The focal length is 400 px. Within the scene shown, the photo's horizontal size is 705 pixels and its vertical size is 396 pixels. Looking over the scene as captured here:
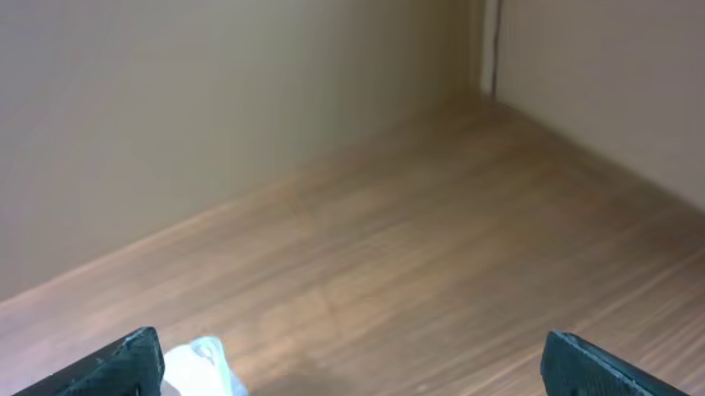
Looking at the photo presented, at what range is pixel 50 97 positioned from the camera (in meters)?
0.553

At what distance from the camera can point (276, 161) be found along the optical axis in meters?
0.757

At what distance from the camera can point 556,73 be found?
66.2cm

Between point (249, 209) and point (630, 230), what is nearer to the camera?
point (630, 230)

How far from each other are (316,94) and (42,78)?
39.2 cm

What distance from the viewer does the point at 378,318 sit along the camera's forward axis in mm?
502

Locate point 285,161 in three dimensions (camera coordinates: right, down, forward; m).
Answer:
(-0.127, -0.069, 0.765)

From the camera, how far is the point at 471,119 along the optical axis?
78.0 centimetres

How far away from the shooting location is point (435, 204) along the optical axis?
0.629 m

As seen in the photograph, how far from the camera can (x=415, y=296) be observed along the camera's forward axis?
1.681ft

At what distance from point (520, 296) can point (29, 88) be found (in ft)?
2.275

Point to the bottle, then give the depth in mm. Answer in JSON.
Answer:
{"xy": [207, 374], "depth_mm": 382}

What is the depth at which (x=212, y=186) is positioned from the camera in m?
0.730

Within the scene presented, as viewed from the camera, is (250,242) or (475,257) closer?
(475,257)

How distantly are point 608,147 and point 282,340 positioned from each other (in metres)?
0.576

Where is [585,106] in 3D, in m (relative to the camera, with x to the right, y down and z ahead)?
(0.379, -0.148, 0.633)

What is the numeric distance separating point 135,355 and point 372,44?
696mm

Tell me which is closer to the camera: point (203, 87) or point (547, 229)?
point (547, 229)
